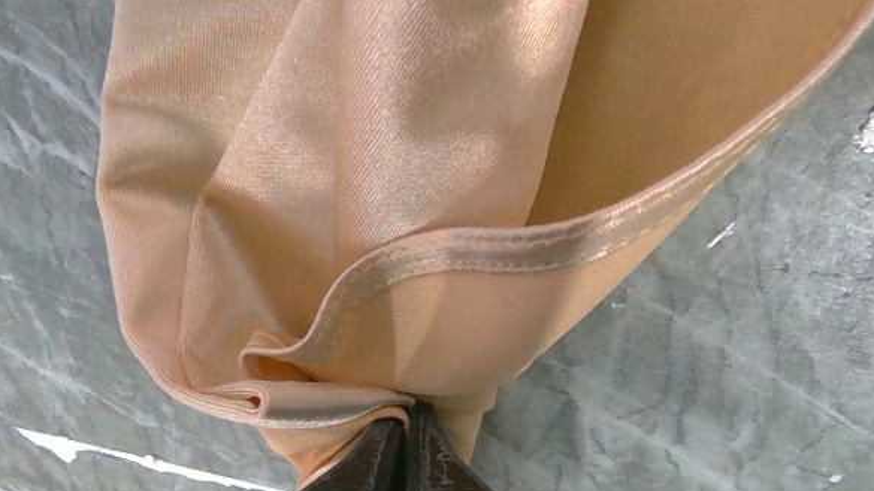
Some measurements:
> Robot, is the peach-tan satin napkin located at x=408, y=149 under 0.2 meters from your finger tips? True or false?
true
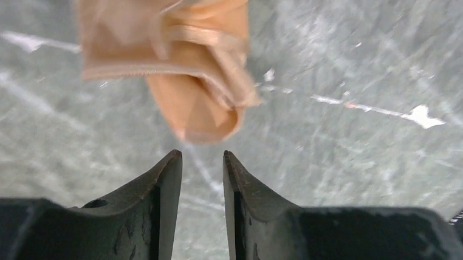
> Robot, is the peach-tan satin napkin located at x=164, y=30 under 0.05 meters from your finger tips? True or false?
false
